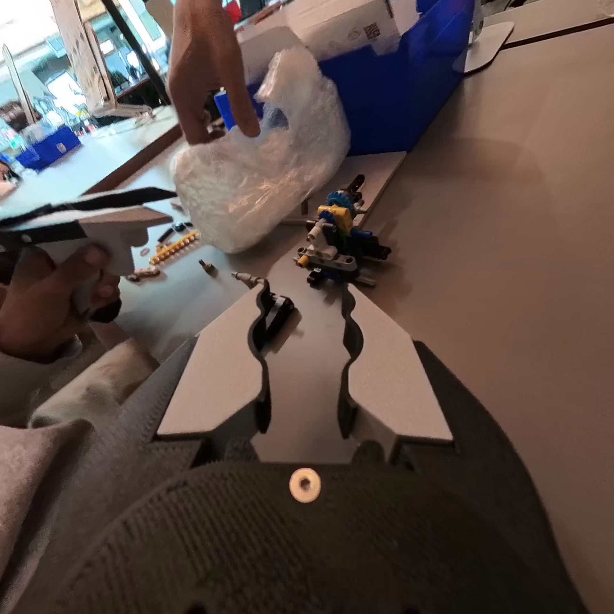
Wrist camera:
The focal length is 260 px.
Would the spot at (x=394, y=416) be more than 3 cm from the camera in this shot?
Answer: yes
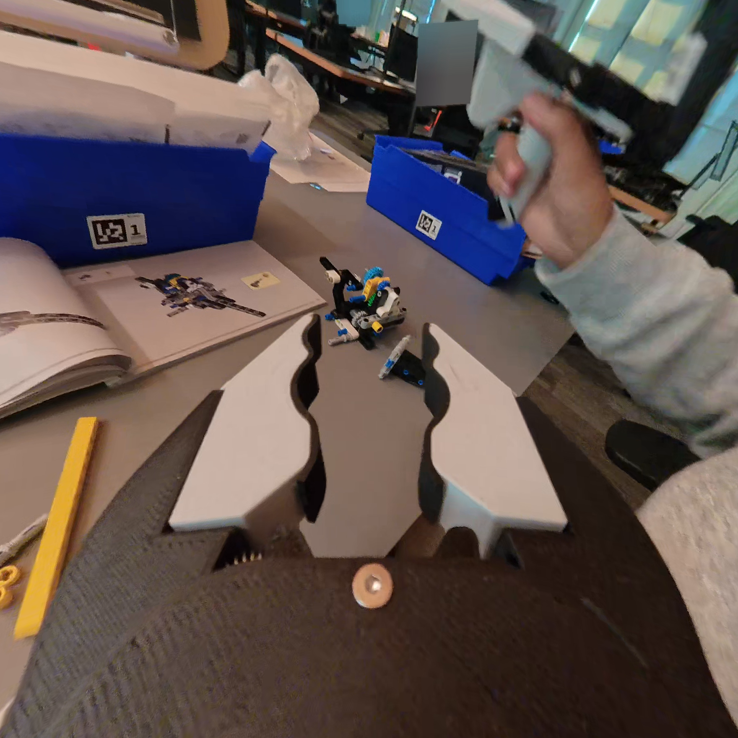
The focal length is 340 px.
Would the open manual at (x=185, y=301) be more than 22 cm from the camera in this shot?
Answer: yes
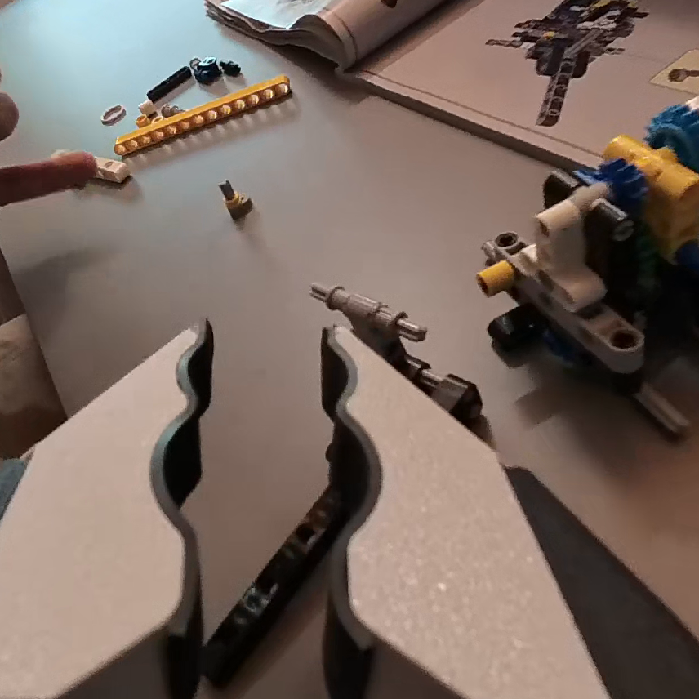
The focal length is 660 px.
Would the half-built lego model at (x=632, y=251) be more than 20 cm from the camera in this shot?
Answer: no
